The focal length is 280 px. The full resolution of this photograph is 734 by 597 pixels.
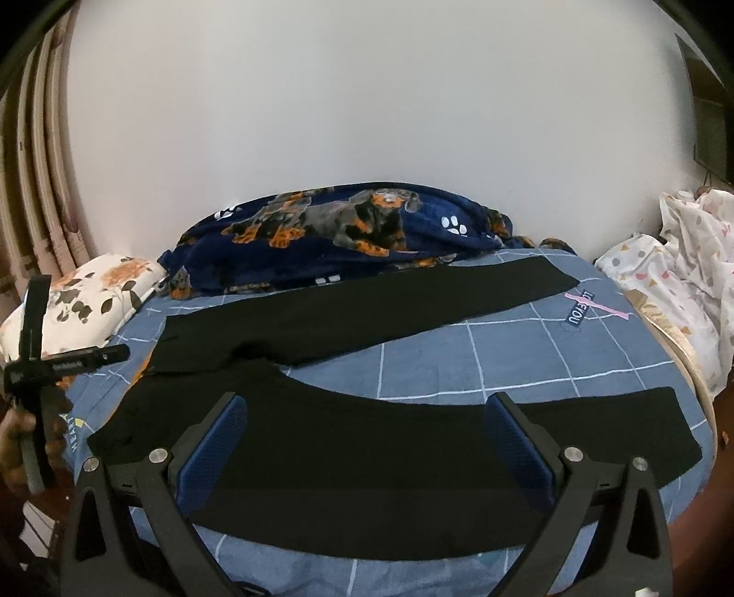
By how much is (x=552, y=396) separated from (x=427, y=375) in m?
0.160

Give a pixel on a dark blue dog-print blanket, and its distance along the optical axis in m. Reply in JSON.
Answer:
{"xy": [340, 234], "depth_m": 0.526}

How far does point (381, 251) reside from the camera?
533 mm

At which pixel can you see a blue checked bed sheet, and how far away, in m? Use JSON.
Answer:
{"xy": [482, 363], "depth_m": 0.337}

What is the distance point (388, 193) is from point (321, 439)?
1.666ft

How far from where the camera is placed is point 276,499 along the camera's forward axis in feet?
0.692

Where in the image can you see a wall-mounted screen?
[709,133]

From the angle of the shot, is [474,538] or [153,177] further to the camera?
[153,177]

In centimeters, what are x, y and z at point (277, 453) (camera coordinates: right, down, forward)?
(-8.8, 14.3, 25.1)

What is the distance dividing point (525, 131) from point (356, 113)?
1.392 ft

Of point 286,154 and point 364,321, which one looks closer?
point 364,321

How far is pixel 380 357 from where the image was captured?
1.229ft

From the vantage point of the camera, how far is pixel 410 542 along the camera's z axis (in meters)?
0.170

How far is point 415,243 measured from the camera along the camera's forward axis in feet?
1.773

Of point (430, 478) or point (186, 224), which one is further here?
point (186, 224)

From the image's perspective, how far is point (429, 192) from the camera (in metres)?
0.595

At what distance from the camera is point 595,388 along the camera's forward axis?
259mm

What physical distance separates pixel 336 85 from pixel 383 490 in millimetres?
748

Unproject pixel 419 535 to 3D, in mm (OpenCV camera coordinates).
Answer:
(45, 181, 174)

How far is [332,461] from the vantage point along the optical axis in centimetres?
24.5
